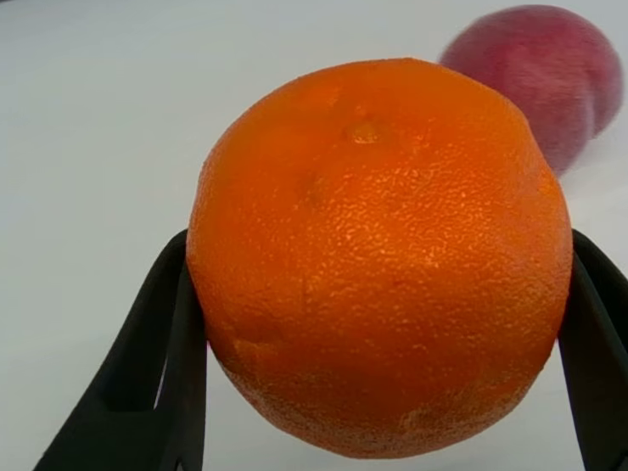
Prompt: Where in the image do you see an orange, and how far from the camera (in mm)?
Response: <378, 256>, 77 mm

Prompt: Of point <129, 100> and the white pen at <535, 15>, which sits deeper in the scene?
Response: No white pen visible

